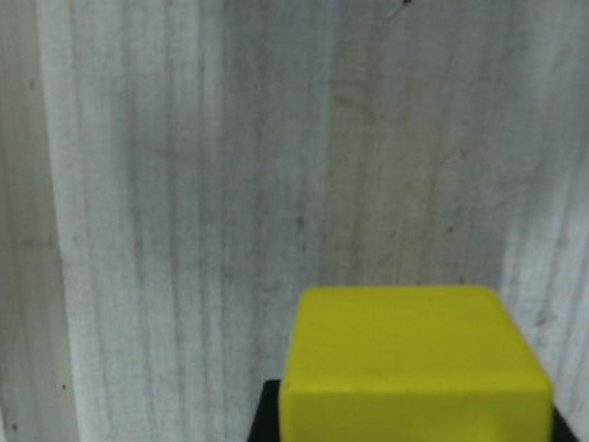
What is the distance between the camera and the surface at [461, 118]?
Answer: 171 millimetres
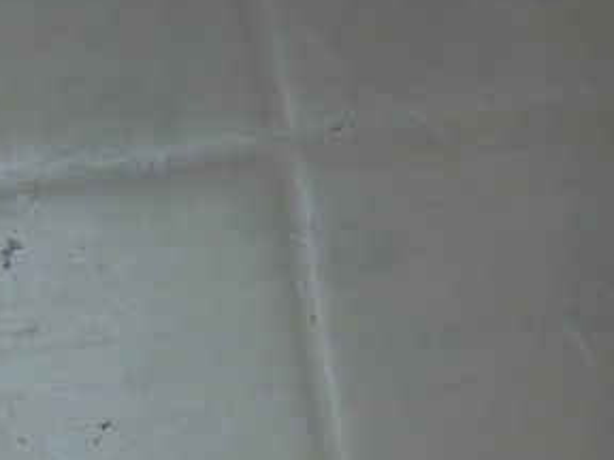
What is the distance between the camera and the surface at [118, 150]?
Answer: 410 millimetres
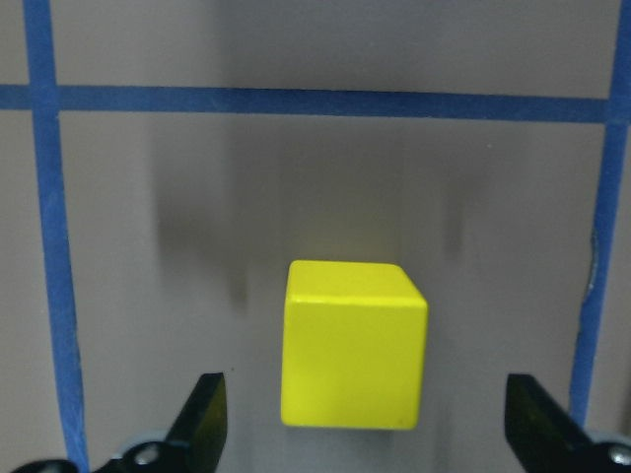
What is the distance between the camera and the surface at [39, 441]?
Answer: 221 millimetres
